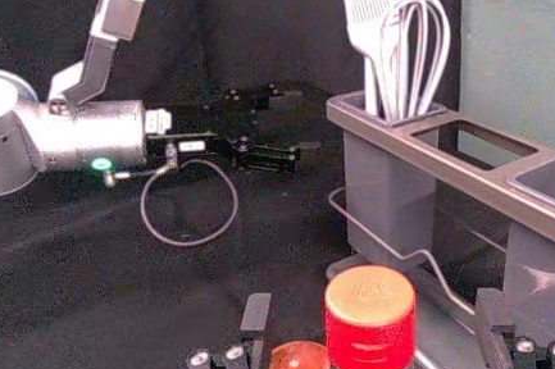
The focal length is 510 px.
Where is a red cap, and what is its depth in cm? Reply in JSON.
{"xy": [371, 299], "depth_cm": 15.8}
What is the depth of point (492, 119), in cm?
98.9
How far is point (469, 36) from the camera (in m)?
0.983
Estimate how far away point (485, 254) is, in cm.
46.6
